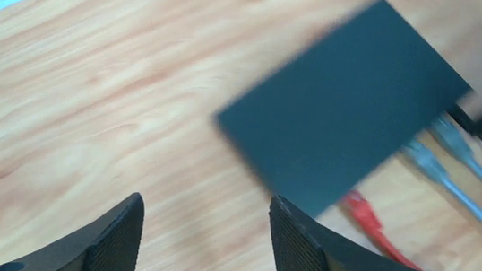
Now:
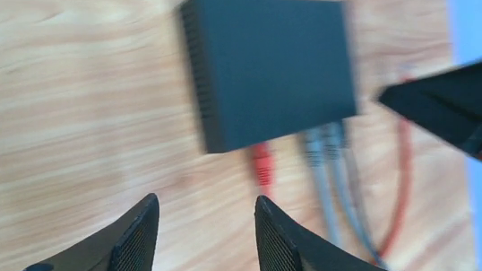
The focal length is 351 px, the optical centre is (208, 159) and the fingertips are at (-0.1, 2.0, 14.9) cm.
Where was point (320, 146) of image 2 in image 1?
[430, 158]
